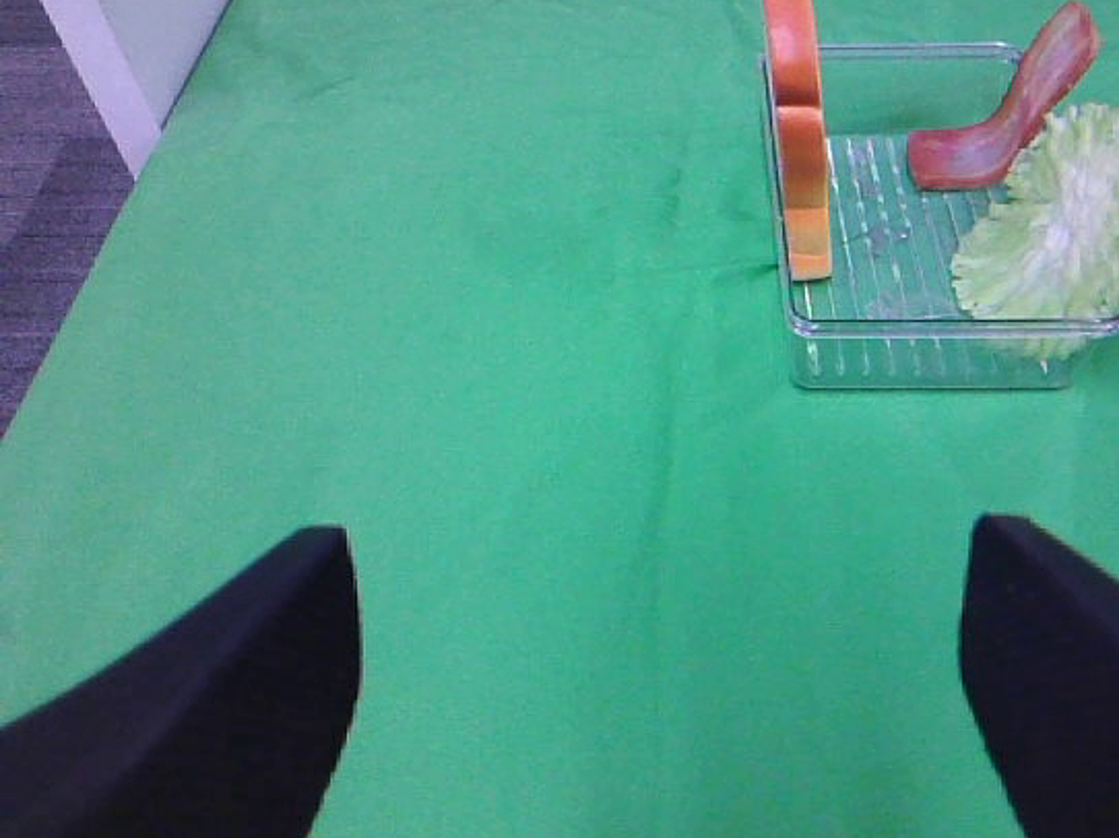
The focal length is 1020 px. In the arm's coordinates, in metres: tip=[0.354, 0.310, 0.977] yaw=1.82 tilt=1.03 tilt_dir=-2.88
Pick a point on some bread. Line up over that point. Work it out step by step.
Bread: at (791, 122)
Where the gripper would land: below the picture
Error right in the picture ≈ 0.058 m
Error up in the picture ≈ 0.276 m
Picture right, in the arm's axes = (cos(yaw), sin(yaw)) = (cos(1.82), sin(1.82)) = (-0.247, 0.969)
Picture up, in the arm's axes = (-sin(yaw), cos(yaw)) = (-0.969, -0.247)
Move = error right · picture right + error up · picture up = 0.058 · (-0.247, 0.969) + 0.276 · (-0.969, -0.247) = (-0.282, -0.012) m
Goal = tip + move = (0.354, 0.310) + (-0.282, -0.012) = (0.072, 0.298) m
Length of the move = √((-0.282)² + (-0.012)²) = 0.282 m
Already lined up (within 0.02 m)? 0.282 ≥ 0.02, so no
